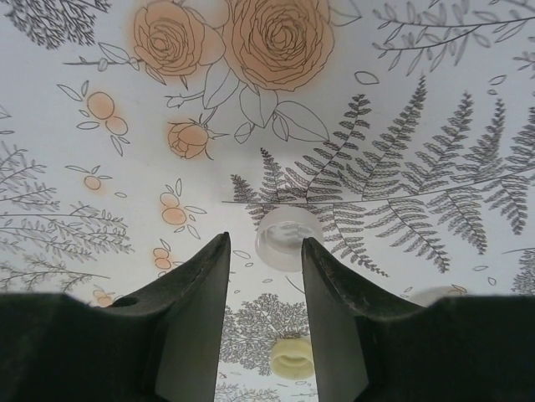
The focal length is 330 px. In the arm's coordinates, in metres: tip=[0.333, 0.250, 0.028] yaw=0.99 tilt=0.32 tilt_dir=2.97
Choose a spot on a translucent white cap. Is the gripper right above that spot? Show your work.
Translucent white cap: pixel (284, 226)
Going straight down, the gripper lands at: (270, 221)
Gap right in the picture ≈ 0.007 m
Gap up in the picture ≈ -0.003 m
Picture right, in the arm's axes = (cos(yaw), sin(yaw)) = (cos(0.99), sin(0.99)) = (0.549, 0.836)
Picture up, in the arm's axes = (-sin(yaw), cos(yaw)) = (-0.836, 0.549)
Move = gap right * picture right + gap up * picture up = 0.007 * (0.549, 0.836) + (-0.003) * (-0.836, 0.549) = (0.006, 0.004) m
New position = tip + move = (0.333, 0.250) + (0.006, 0.004) = (0.339, 0.254) m
Length of the move = sqrt(0.006^2 + 0.004^2) = 0.007 m
Lined up (within 0.02 m)? 0.007 < 0.02, so yes
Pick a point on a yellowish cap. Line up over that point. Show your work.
Yellowish cap: pixel (292, 358)
Going straight down, the gripper lands at: (270, 221)
Gap right in the picture ≈ 0.015 m
Gap up in the picture ≈ -0.112 m
Picture right, in the arm's axes = (cos(yaw), sin(yaw)) = (cos(0.99), sin(0.99)) = (0.549, 0.836)
Picture up, in the arm's axes = (-sin(yaw), cos(yaw)) = (-0.836, 0.549)
Move = gap right * picture right + gap up * picture up = 0.015 * (0.549, 0.836) + (-0.112) * (-0.836, 0.549) = (0.102, -0.049) m
New position = tip + move = (0.333, 0.250) + (0.102, -0.049) = (0.435, 0.201) m
Length of the move = sqrt(0.102^2 + (-0.049)^2) = 0.113 m
Lined up before moving (within 0.02 m)? 0.113 >= 0.02, so no
